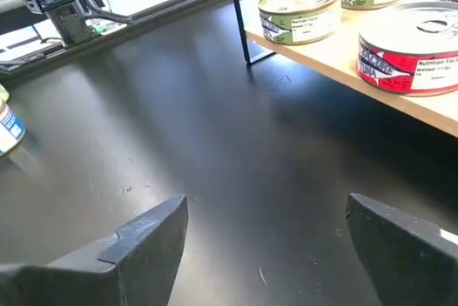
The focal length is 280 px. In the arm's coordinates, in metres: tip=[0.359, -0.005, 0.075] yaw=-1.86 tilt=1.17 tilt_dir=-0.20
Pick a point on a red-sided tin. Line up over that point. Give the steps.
Red-sided tin: pixel (426, 47)
Going straight down, the gripper lands at: (290, 290)
Offset right in the picture: about 0.109 m
Offset up in the picture: about 0.118 m
Picture right, in the arm's axes = (cos(yaw), sin(yaw)) = (cos(-1.86), sin(-1.86)) = (-0.285, -0.958)
Picture up, in the arm's axes = (-sin(yaw), cos(yaw)) = (0.958, -0.285)
Move = offset right * picture right + offset up * picture up = 0.109 * (-0.285, -0.958) + 0.118 * (0.958, -0.285) = (0.082, -0.138) m
Target = tip + move = (0.359, -0.005) + (0.082, -0.138) = (0.441, -0.143) m
Distance to move = sqrt(0.082^2 + (-0.138)^2) = 0.161 m
Lined up already (within 0.02 m)? 0.161 >= 0.02, so no
